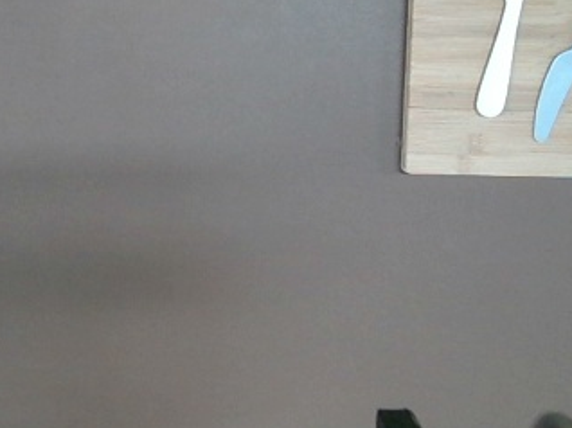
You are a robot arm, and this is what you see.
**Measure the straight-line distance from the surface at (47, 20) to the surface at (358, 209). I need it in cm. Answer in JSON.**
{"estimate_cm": 30.9}

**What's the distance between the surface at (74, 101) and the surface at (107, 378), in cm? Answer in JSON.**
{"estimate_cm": 24.8}

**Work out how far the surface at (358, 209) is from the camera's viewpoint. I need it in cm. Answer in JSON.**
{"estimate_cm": 60.8}

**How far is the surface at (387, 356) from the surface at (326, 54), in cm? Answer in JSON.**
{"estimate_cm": 27.0}

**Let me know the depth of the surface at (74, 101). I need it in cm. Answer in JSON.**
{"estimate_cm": 57.3}

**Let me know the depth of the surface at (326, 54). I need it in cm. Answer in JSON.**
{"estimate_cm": 58.1}

